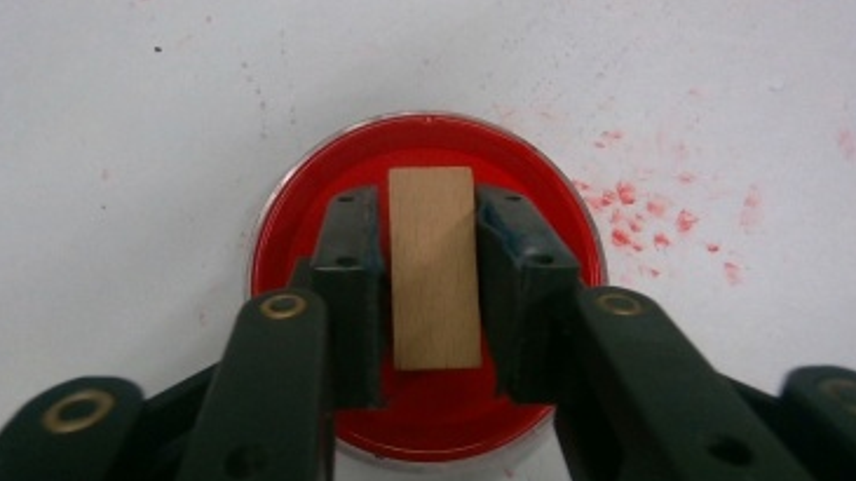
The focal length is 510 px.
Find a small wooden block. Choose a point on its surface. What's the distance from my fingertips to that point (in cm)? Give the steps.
Where the fingertips would meet: pixel (421, 241), depth ≈ 10.8 cm
Small wooden block: pixel (430, 191), depth ≈ 9.8 cm
Forward = object depth − fingertip depth = 9.8 − 10.8 = -1.0 cm
Right of the fingertips ≈ 0.1 cm
Down from the fingertips ≈ -0.9 cm
Straight-line distance = √(forward² + right² + down²) = √((-1.0)² + 0.1² + (-0.9)²) = 1.3 cm
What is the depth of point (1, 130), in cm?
13.3
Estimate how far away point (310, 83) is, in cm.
13.4
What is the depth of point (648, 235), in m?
0.128
